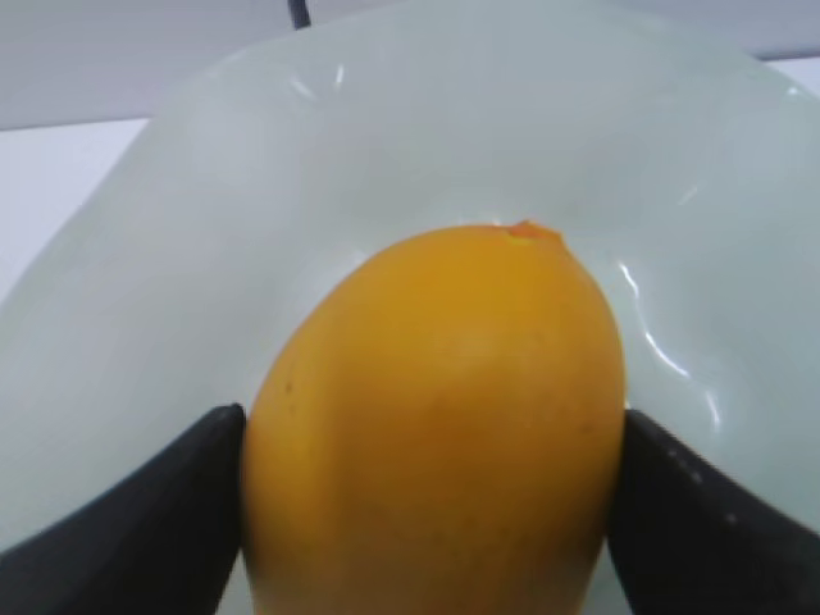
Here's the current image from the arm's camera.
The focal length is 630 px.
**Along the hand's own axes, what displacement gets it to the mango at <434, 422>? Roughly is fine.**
0 cm right, 3 cm up and 3 cm back.

